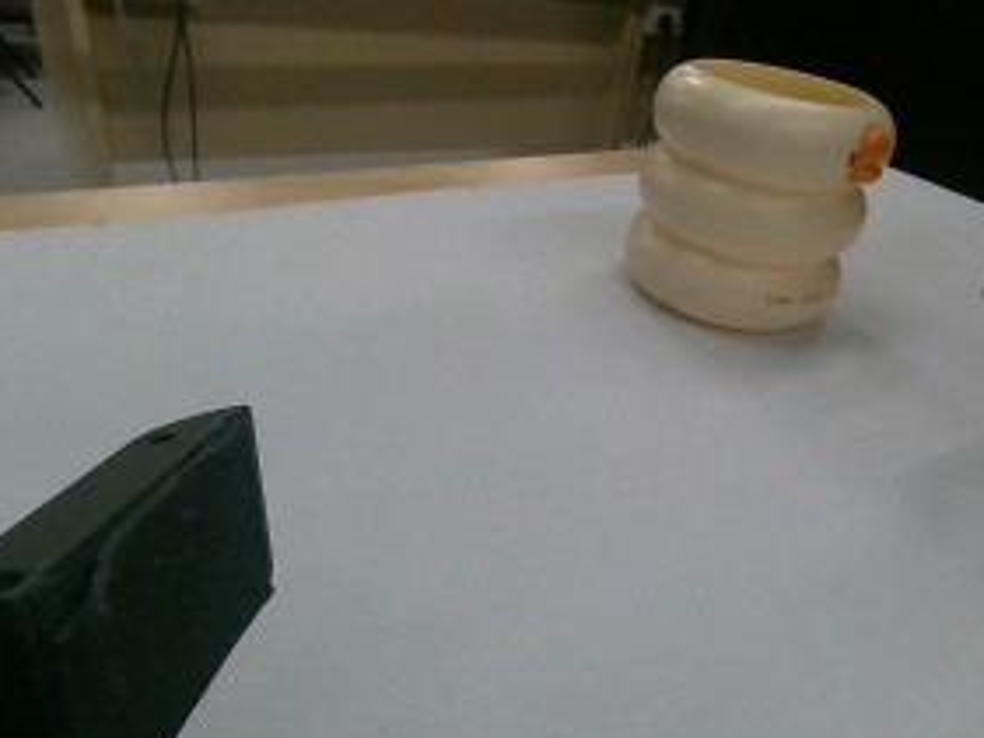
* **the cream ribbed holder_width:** 3.8 inches
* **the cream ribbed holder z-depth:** 11.6 inches
